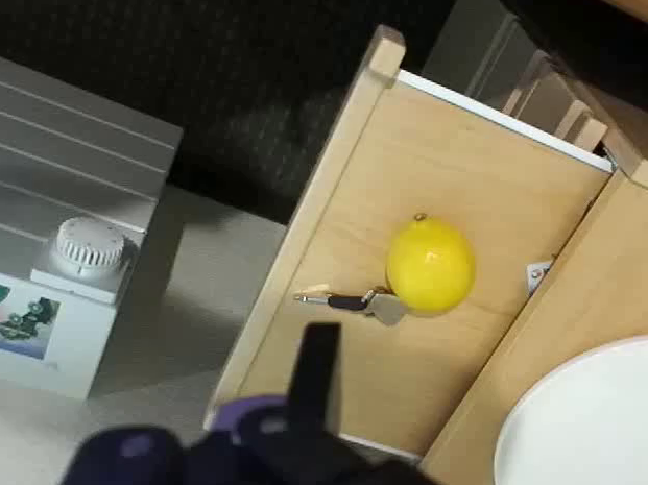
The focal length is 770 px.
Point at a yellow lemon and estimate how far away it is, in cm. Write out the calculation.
Pixel: (432, 265)
Edges: (398, 234), (463, 299)
Size in the image = sqrt((463 - 398)**2 + (299 - 234)**2) = 92 px
Actual size ~ 7.2 cm
Distance = focal length * actual size / size in the image = 770 * 7.2 / 92 = 60.3 cm
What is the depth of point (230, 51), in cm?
120.5
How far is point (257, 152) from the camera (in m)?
1.294
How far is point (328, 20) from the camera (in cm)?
119.4
